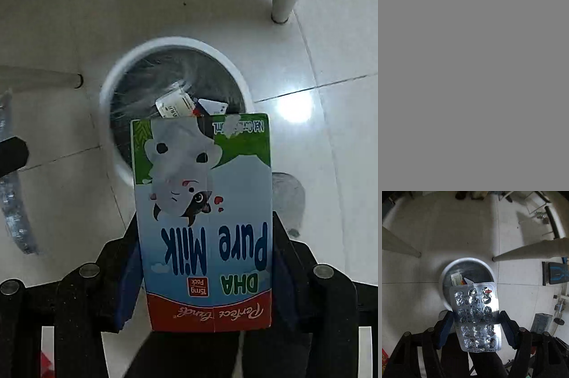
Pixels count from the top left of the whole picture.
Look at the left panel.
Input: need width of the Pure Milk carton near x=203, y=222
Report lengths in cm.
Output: 4.8 cm
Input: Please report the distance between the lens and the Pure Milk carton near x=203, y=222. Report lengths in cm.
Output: 9.5 cm
